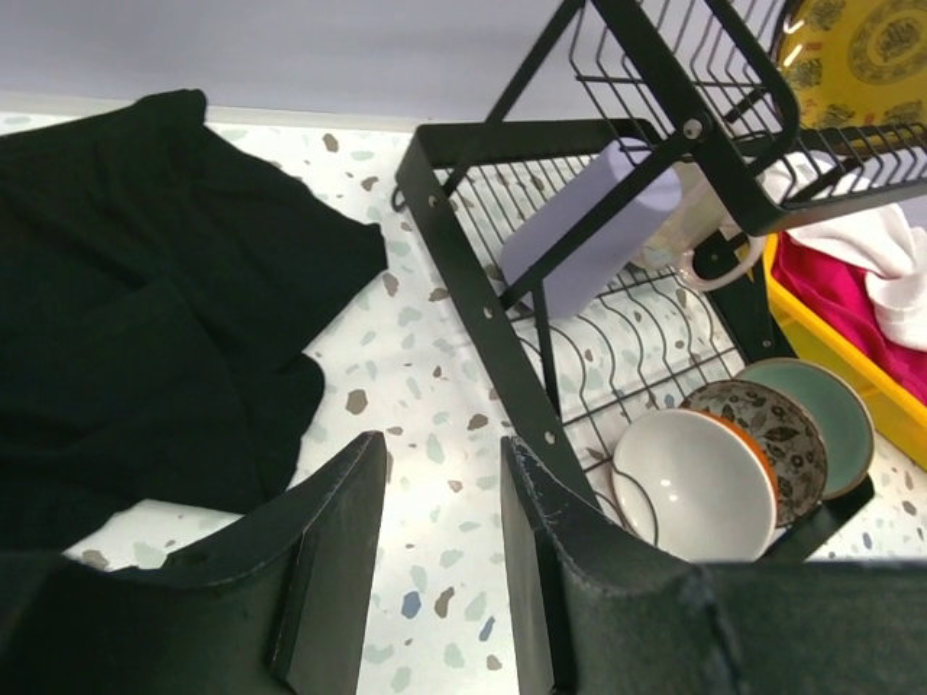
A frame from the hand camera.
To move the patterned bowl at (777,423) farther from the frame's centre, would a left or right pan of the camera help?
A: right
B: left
B: left
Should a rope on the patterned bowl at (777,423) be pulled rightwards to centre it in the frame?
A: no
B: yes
A: no
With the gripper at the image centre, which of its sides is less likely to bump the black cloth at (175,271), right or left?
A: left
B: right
B: right
